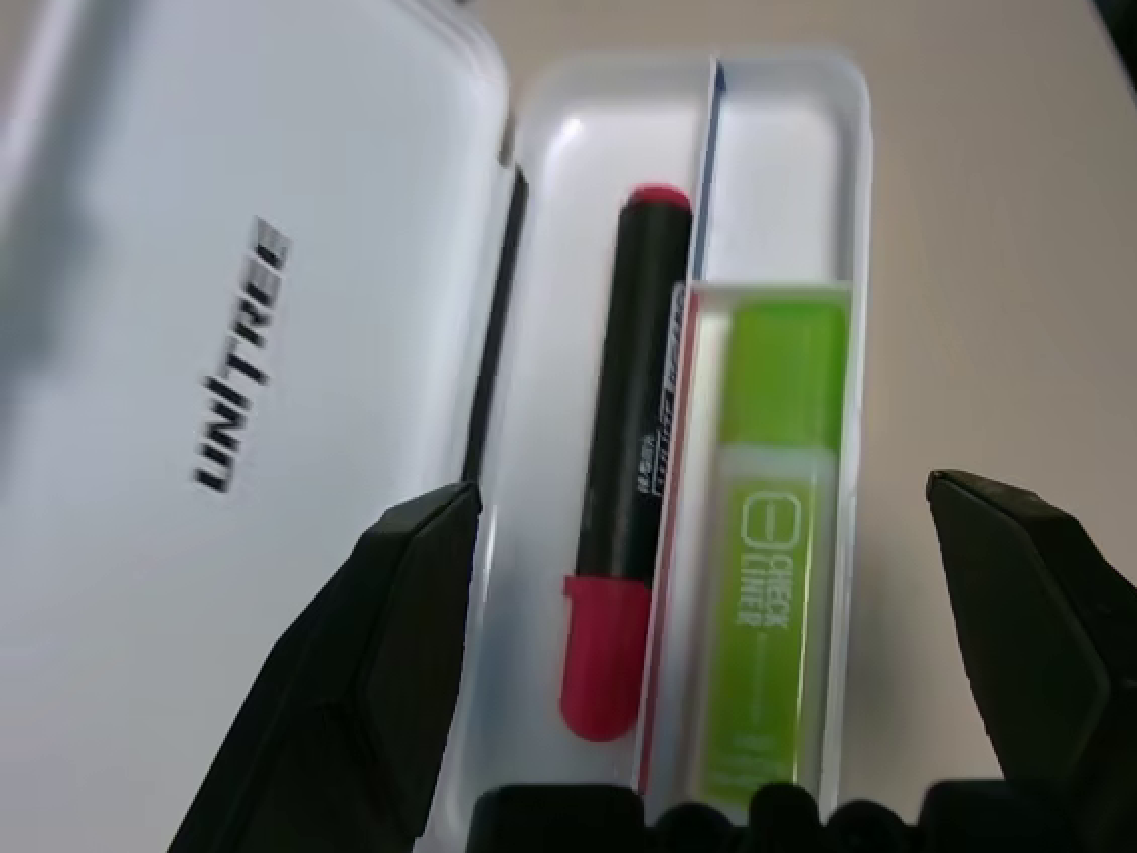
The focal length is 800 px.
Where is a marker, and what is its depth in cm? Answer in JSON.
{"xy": [610, 584], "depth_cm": 16.7}
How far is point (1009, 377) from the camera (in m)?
0.179
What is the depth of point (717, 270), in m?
0.197
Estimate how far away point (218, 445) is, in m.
0.147
